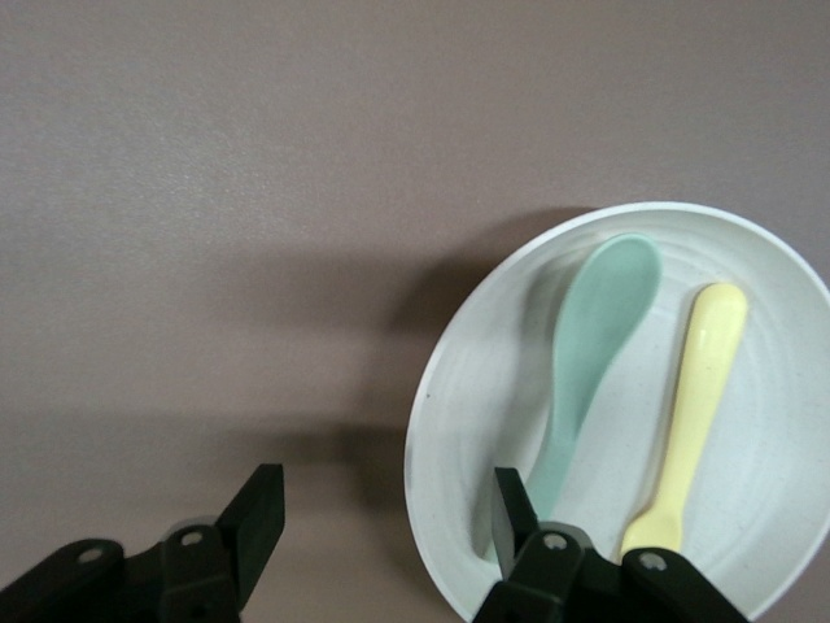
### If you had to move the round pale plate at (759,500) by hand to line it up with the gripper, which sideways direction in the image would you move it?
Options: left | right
left

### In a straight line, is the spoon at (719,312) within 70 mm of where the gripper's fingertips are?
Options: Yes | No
No

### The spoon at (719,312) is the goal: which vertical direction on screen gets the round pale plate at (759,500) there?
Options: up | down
up

